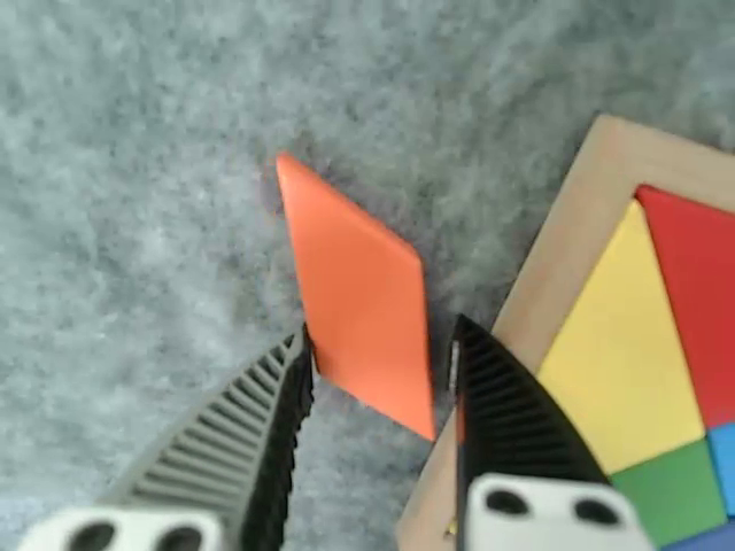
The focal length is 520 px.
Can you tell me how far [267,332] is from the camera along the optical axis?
0.12 m

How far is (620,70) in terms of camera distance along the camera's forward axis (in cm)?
9.9

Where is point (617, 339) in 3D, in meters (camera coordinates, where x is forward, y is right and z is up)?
(0.114, 0.055, -0.014)

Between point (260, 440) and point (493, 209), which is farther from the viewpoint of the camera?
point (493, 209)

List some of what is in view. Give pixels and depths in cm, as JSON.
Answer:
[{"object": "carpet", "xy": [138, 172], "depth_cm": 10.2}, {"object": "tray", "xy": [563, 230], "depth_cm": 10.4}]

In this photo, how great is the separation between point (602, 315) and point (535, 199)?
0.095 feet

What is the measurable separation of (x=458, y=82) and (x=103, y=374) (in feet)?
0.33

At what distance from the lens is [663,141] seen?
3.84 inches

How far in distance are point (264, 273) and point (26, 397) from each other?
6.6cm

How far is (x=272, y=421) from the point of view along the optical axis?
0.09m

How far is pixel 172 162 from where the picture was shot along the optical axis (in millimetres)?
101

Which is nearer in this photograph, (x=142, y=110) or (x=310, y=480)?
(x=142, y=110)

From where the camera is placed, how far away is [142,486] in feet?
0.26

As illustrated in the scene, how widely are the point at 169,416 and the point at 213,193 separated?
58 mm

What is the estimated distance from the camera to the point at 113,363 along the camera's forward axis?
0.12 metres

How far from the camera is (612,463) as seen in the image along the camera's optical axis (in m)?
0.13

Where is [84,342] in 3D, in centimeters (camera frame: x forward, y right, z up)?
(11.7, -6.3, -1.5)

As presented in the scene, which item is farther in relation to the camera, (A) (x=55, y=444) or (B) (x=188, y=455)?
(A) (x=55, y=444)
